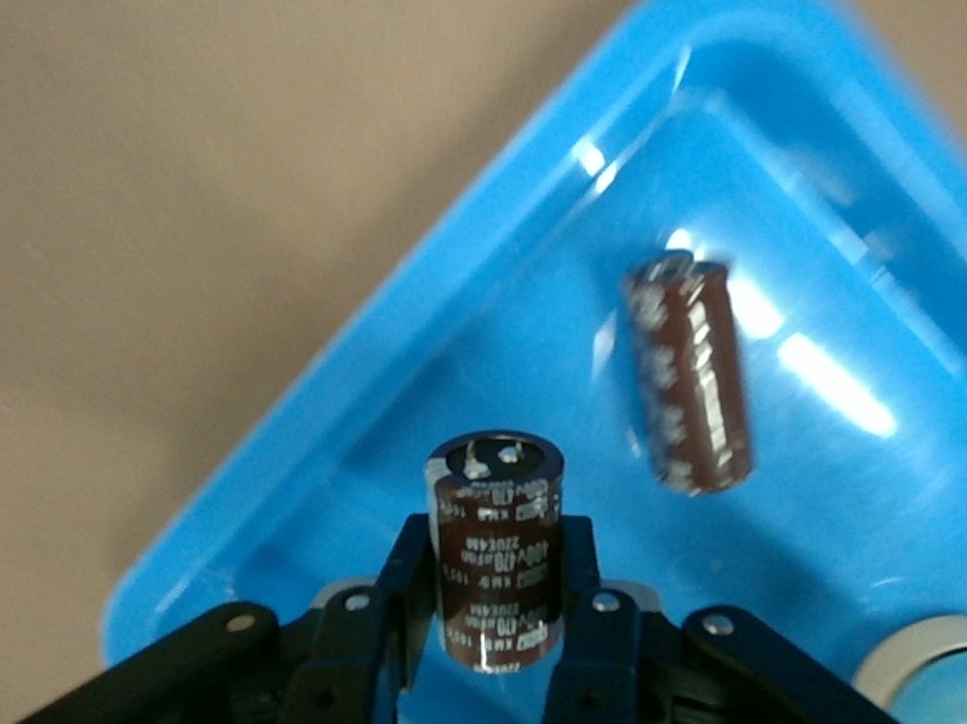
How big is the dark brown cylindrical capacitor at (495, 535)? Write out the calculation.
Real span: about 5.2 cm
Opposite edges: (495, 431), (495, 673)
Span in pixels = 673 - 431 = 242 px
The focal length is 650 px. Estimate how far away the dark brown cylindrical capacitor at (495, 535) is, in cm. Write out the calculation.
Depth = focal length * real span / span in pixels = 650 * 5.2 / 242 = 14.0 cm
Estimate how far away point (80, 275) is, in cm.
18.0
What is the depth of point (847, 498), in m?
0.21
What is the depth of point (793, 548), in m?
0.21
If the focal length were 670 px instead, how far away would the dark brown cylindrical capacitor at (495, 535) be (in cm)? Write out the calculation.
Depth = focal length * real span / span in pixels = 670 * 5.2 / 242 = 14.4 cm
